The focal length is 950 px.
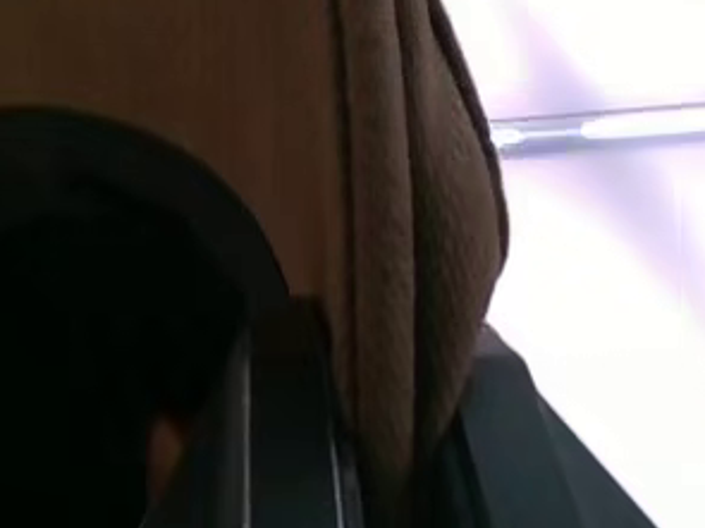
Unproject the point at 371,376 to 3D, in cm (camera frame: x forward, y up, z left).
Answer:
(7.3, -0.9, -0.1)

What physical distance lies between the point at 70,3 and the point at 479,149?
0.07 meters

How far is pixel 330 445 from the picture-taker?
0.07 metres

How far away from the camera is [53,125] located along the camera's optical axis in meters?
0.13

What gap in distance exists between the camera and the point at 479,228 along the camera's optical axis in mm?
77

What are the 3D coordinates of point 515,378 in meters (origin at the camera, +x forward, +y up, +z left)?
(0.075, -0.009, -0.012)

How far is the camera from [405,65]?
0.08m

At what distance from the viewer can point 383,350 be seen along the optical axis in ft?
0.24

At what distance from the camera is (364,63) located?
77 millimetres

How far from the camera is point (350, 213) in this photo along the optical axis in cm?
7.6

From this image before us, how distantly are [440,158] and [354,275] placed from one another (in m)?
0.01

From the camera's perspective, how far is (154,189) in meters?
0.12

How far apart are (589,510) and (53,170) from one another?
92mm

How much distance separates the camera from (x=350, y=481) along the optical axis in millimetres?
65

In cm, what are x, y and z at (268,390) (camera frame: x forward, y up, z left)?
(7.0, -0.9, 0.6)
